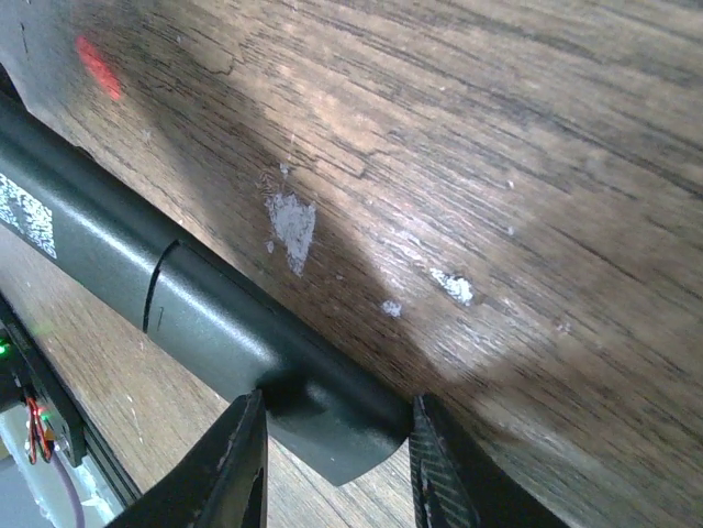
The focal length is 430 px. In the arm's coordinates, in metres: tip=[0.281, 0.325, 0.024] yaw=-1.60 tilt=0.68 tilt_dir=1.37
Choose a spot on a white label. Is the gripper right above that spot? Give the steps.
White label: pixel (23, 211)
Spot straight below the gripper: (356, 418)
Gap right in the image ≈ -0.071 m
Gap up in the image ≈ 0.044 m
Image right, in the arm's axes = (cos(yaw), sin(yaw)) = (cos(-1.60), sin(-1.60)) = (-0.029, -1.000)
Image up, in the arm's axes = (-sin(yaw), cos(yaw)) = (1.000, -0.029)
Move = gap right × image right + gap up × image up = -0.071 × (-0.029, -1.000) + 0.044 × (1.000, -0.029) = (0.046, 0.070) m
New position = tip + move = (0.281, 0.325) + (0.046, 0.070) = (0.327, 0.395) m
Distance to move = √(0.046² + 0.070²) = 0.084 m
Lined up (within 0.02 m)? 0.084 ≥ 0.02, so no
